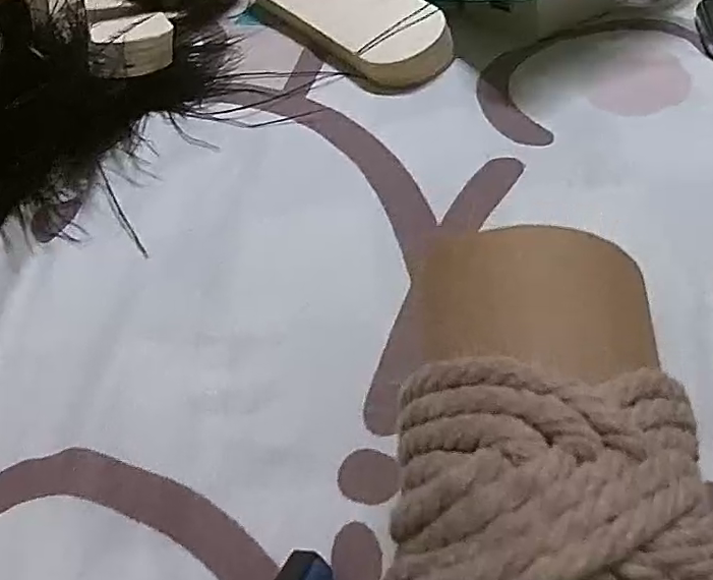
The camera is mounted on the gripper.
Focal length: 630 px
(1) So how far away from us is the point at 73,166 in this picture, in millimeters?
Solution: 214
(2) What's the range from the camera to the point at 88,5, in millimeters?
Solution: 262
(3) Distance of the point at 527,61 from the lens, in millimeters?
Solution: 216
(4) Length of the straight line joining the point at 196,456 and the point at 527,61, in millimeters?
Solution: 174
